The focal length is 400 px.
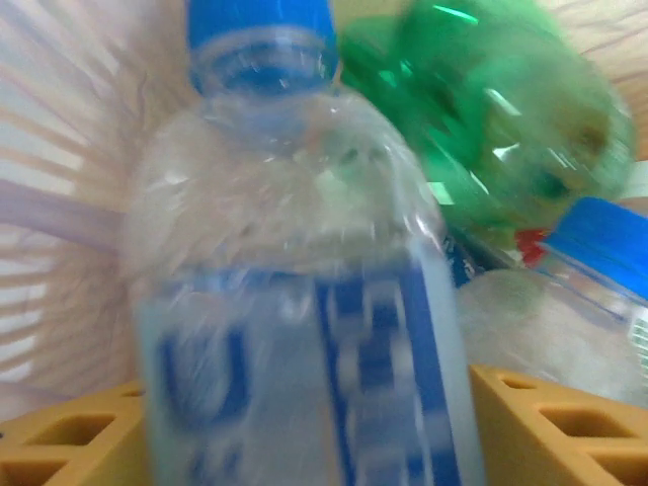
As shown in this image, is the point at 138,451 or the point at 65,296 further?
the point at 65,296

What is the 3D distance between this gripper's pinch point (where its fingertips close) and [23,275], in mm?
234

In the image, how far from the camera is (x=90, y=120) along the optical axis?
239 mm

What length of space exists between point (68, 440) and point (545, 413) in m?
0.087

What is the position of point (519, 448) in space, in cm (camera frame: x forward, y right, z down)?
(6.7, 3.4, 3.6)

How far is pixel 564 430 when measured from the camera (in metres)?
0.072

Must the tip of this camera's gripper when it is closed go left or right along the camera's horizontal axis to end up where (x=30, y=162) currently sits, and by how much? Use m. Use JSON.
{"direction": "left", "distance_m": 0.175}

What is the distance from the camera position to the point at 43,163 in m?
0.236

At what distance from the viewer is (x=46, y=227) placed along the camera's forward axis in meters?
0.241

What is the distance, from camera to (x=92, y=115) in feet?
0.784

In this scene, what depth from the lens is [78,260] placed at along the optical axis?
9.73 inches

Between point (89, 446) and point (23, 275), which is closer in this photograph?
point (89, 446)

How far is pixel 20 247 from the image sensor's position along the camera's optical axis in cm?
23.9

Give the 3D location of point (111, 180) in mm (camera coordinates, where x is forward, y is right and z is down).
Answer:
(245, -130, -37)

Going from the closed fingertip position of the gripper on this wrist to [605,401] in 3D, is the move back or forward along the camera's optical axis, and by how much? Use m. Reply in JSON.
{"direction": "back", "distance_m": 0.023}

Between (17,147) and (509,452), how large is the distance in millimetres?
286

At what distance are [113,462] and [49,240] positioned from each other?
0.229 m

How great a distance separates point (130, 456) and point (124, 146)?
0.728ft

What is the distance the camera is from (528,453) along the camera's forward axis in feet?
0.211

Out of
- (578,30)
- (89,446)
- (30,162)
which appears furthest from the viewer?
(578,30)

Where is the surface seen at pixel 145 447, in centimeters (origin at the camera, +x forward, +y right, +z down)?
(7.0, -3.1, 3.7)

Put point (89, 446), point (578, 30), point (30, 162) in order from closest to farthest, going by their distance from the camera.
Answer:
point (89, 446)
point (30, 162)
point (578, 30)

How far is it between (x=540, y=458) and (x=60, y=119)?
281 millimetres

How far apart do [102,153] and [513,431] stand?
0.844 feet

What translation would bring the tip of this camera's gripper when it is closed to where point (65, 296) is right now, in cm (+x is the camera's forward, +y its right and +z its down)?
(15.2, -16.1, 0.1)

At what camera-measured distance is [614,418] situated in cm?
6.6
